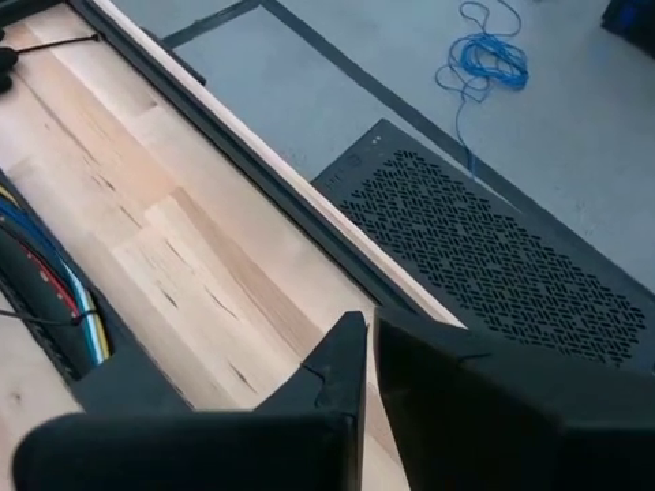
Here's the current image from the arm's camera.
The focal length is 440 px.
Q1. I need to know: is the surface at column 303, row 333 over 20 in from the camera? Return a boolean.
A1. false

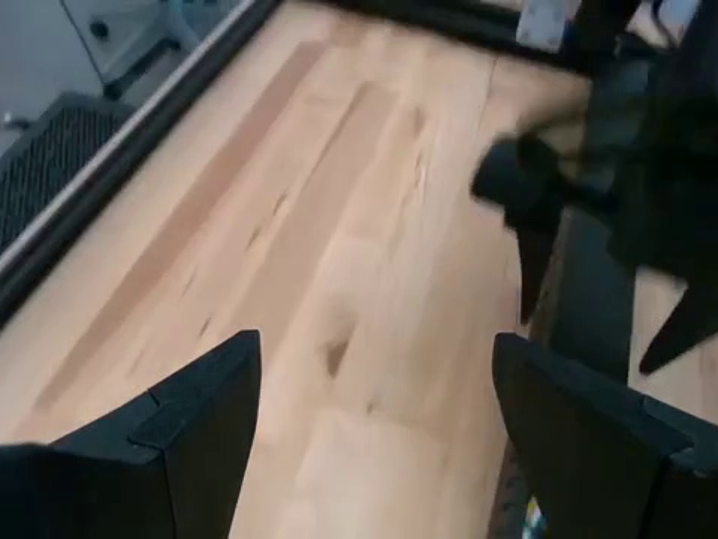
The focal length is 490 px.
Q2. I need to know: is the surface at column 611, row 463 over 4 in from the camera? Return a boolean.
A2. false

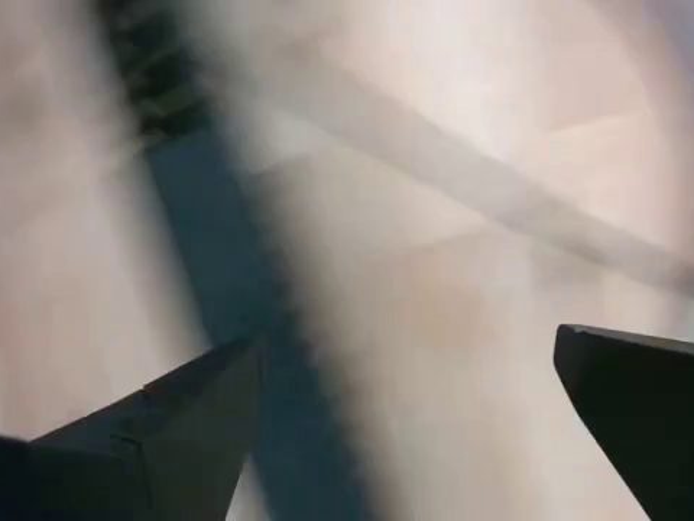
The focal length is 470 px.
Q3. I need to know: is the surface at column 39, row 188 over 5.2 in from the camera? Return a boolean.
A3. true

